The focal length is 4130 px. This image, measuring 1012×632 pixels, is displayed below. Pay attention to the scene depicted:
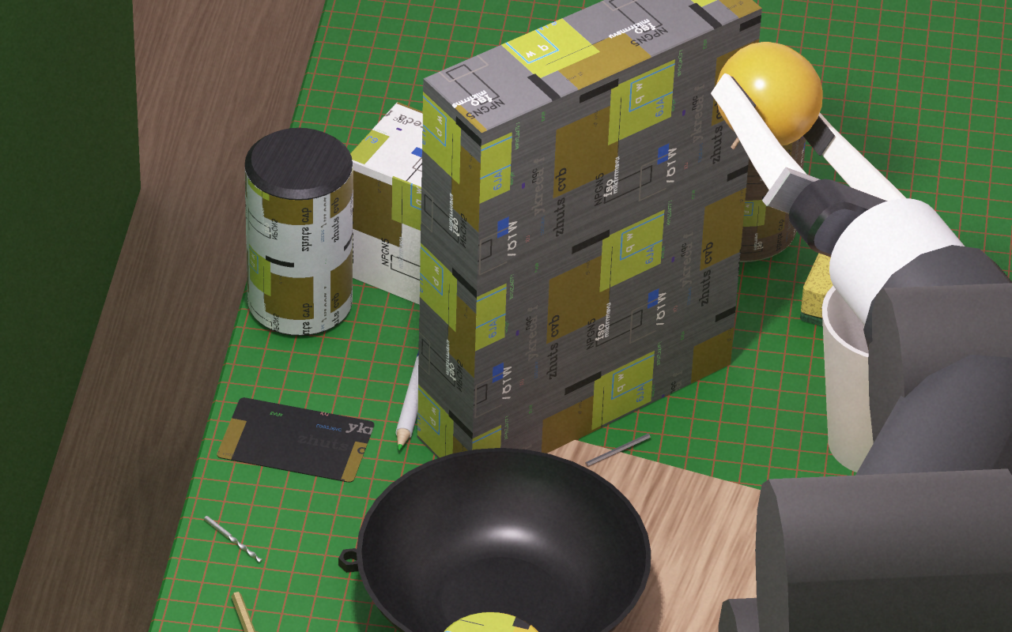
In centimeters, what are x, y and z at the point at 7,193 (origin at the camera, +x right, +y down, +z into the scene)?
(-36.8, -9.0, 305.3)

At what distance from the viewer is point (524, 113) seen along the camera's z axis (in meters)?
2.307

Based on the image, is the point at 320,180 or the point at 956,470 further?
the point at 320,180

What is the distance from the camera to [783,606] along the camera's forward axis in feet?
6.316

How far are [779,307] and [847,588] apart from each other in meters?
0.716

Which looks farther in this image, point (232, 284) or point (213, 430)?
point (232, 284)

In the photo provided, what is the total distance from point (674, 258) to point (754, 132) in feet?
0.789

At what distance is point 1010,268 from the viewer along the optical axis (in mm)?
2648

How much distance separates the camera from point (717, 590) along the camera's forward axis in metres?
2.432

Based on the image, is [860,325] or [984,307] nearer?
[984,307]

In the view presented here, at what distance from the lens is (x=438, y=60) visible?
109.71 inches

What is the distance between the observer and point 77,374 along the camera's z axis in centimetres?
340.8

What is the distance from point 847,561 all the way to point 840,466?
1.968 feet

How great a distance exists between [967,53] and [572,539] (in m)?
0.554

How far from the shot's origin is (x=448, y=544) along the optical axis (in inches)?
96.14

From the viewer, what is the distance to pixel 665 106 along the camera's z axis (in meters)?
2.381

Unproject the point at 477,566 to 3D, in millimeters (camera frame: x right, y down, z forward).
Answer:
(-17, 148, 2436)
